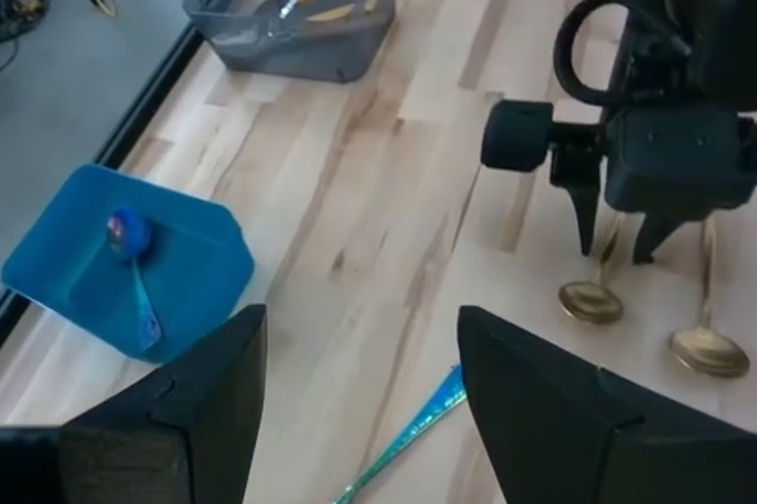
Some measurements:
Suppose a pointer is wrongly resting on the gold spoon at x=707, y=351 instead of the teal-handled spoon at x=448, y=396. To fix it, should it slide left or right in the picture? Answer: Left
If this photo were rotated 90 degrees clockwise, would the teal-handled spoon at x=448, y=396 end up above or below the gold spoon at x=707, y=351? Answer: Above
